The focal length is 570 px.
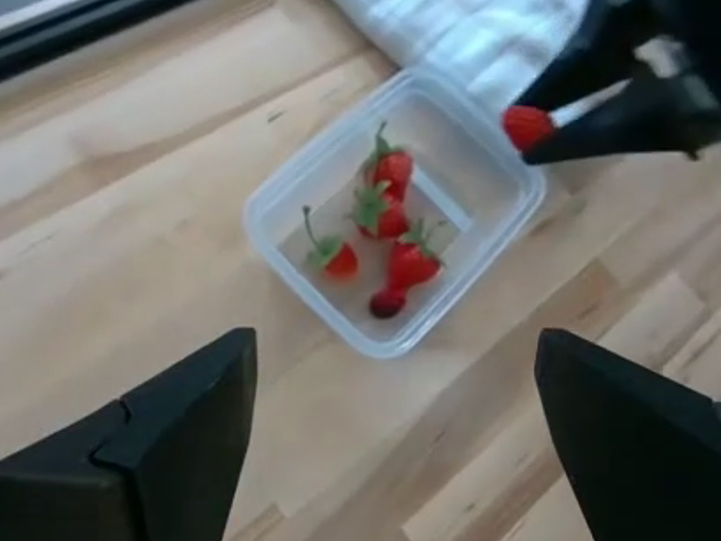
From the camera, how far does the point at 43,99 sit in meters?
0.356

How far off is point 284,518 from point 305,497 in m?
0.016

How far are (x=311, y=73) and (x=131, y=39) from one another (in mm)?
124

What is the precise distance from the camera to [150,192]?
35.4cm

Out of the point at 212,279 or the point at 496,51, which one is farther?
the point at 496,51

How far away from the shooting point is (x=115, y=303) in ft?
1.079

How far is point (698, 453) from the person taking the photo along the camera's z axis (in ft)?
0.215

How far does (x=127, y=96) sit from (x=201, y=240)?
11.2cm

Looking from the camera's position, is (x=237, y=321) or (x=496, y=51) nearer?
(x=237, y=321)

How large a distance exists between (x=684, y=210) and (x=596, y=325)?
0.450 ft

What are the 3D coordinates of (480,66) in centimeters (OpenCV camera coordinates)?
(8.6, -14.6, 40.5)

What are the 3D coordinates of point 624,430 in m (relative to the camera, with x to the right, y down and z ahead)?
(0.037, 0.022, 0.080)

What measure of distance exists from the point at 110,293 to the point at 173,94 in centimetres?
14.2

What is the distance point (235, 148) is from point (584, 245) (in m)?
0.259

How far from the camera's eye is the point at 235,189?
36.8cm

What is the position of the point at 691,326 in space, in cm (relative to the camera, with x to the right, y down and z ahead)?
(24.3, 4.1, 41.9)

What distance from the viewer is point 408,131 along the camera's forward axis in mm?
414

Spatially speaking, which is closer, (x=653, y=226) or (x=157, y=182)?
(x=157, y=182)

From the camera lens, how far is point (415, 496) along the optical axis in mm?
335

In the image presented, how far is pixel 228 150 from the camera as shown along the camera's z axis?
14.78 inches

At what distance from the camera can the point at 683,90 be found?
23.7 cm

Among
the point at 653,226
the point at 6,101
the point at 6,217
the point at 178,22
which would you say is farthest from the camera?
the point at 653,226

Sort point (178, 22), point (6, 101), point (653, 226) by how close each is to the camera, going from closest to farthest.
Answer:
point (6, 101)
point (178, 22)
point (653, 226)
